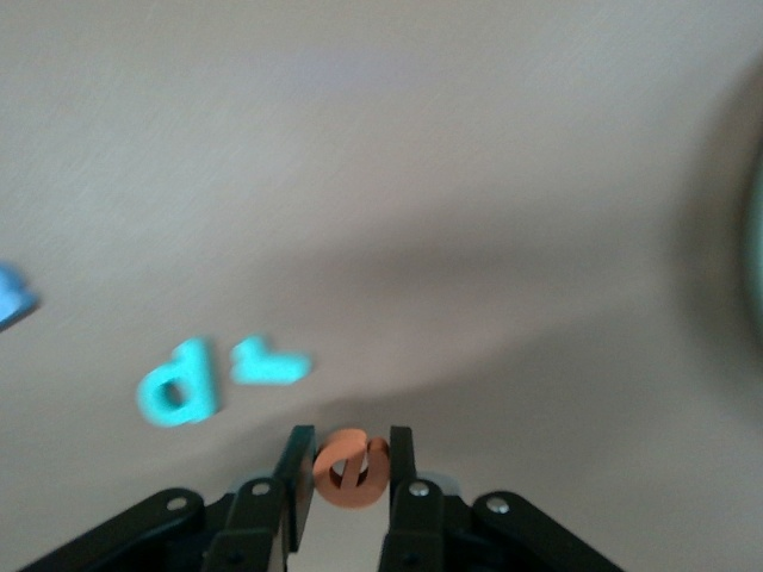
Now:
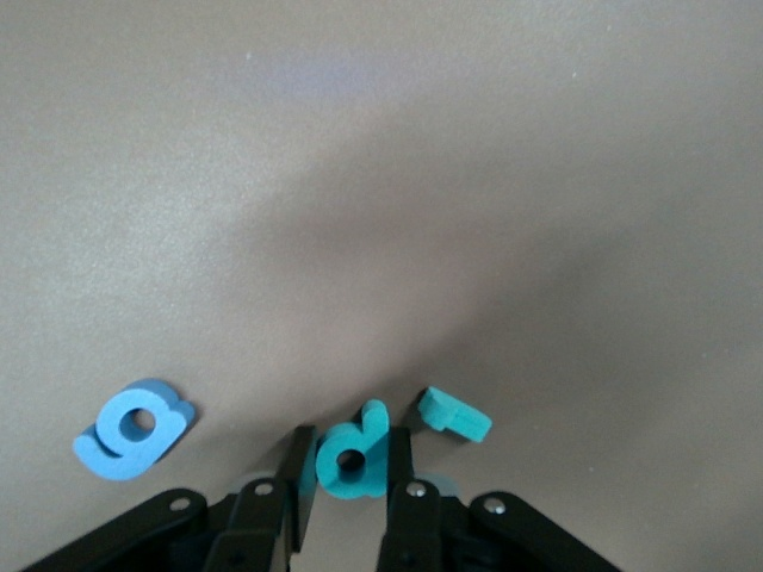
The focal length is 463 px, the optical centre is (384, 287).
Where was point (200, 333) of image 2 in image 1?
[56, 235]
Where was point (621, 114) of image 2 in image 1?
[466, 149]
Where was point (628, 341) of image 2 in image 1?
[431, 345]
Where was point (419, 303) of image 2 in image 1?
[252, 262]
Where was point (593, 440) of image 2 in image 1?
[381, 424]
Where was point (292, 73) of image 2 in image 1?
[189, 37]
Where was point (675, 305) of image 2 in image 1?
[479, 326]
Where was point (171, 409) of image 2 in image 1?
[7, 291]
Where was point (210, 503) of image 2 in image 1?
on the gripper
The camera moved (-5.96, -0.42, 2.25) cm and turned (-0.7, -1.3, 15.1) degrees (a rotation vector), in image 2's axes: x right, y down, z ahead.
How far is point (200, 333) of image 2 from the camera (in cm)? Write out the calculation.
Match in image 1: (56, 235)
Lens distortion: small
Without the rotation = (56, 235) rotated by (0.7, 1.3, -15.1) degrees = (68, 315)
Shift in x = 68 - 200 = -132 px
Pixels from centre = 68 - 384 = -316 px
Depth = (focal length · move right - pixels from centre · move ahead) / shift = (463 · (-5.96) - (-316) · 2.25) / (-132) = (-2759.48 - (-711)) / (-132) = -2048.48 / (-132) = 15.5 cm
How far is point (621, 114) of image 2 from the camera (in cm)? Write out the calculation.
Match in image 1: (466, 149)
Lens distortion: small
Without the rotation = (466, 149) rotated by (0.7, 1.3, -15.1) degrees = (437, 124)
Shift in x = 437 - 621 = -184 px
Pixels from centre = 437 - 384 = 53 px
Depth = (focal length · move right - pixels from centre · move ahead) / shift = (463 · (-5.96) - 53 · 2.25) / (-184) = (-2759.48 - 119.25) / (-184) = -2878.73 / (-184) = 15.6 cm
